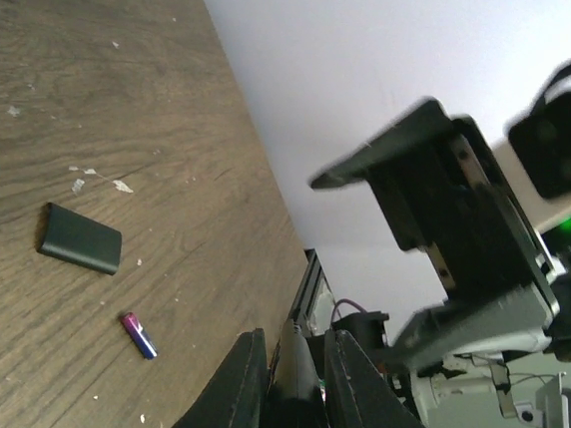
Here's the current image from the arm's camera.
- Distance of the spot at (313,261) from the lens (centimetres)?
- Estimated at 82.8 centimetres.
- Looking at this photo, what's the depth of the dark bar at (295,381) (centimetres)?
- Its depth is about 8.1 centimetres.
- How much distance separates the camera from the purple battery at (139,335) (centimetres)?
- The purple battery at (139,335) sits about 31.9 centimetres away.
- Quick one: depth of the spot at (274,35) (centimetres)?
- Estimated at 72.4 centimetres.
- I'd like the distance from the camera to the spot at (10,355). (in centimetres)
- Its depth is about 23.2 centimetres.
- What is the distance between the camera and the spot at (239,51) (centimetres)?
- 74.3 centimetres from the camera.
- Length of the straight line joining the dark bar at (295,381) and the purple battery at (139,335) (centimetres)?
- I'd say 27.5 centimetres.
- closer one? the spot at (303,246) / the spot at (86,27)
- The spot at (86,27), it seems.
